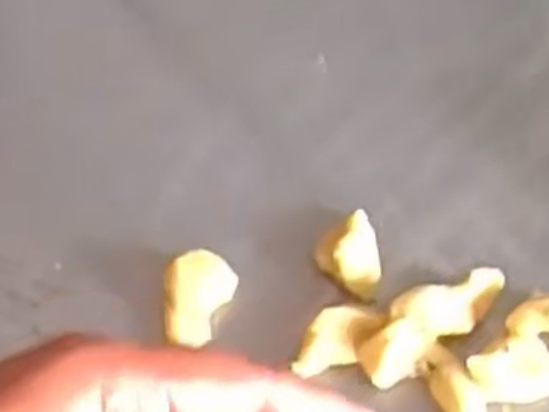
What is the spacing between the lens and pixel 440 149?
0.42 m

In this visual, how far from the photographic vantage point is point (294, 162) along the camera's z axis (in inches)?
16.42

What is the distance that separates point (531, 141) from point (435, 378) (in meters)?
0.12

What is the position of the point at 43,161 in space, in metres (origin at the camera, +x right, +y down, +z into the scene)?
(-0.094, -0.018, 0.431)

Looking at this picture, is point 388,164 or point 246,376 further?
point 388,164

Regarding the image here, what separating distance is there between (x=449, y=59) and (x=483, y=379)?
16.2cm

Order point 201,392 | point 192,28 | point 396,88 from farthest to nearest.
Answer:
point 192,28
point 396,88
point 201,392

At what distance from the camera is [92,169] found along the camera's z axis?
16.72 inches

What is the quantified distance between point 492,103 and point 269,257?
121mm

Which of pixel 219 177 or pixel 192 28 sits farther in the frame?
pixel 192 28

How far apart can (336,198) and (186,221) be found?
58mm

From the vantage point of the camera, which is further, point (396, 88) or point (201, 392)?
point (396, 88)

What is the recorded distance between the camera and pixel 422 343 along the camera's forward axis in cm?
35.9

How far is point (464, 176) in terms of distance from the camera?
1.369ft

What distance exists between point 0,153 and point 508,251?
0.680 feet

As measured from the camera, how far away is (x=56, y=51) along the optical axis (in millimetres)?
474

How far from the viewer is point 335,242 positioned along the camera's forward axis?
382 millimetres

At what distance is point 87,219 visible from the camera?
40.7 centimetres

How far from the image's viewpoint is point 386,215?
1.316 ft

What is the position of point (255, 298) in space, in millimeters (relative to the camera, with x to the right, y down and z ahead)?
(-7, 34, 387)

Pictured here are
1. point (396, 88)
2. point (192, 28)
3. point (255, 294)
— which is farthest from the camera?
point (192, 28)

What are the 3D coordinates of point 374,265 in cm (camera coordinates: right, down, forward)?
(3.6, 2.2, 38.4)
